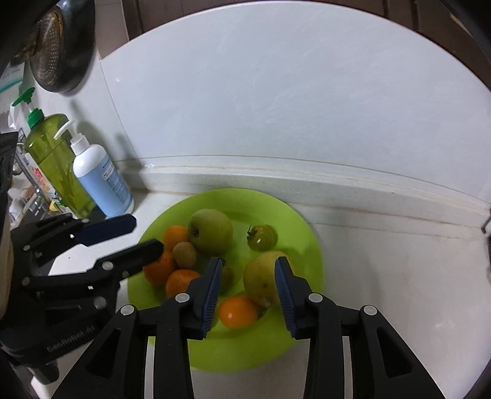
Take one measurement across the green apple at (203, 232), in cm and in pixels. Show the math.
Actual span ≈ 4.9 cm
Edges: (187, 232), (233, 233)
Span in pixels = sqrt((233 - 187)^2 + (233 - 232)^2) = 46 px
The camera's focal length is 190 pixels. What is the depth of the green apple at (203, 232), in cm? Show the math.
Distance = focal length * actual span / span in pixels = 190 * 4.9 / 46 = 20.2 cm
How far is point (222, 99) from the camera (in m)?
0.18
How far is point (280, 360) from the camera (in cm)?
13.4
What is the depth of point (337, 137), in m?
0.18
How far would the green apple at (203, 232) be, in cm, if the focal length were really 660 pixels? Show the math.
Distance = focal length * actual span / span in pixels = 660 * 4.9 / 46 = 70.3 cm
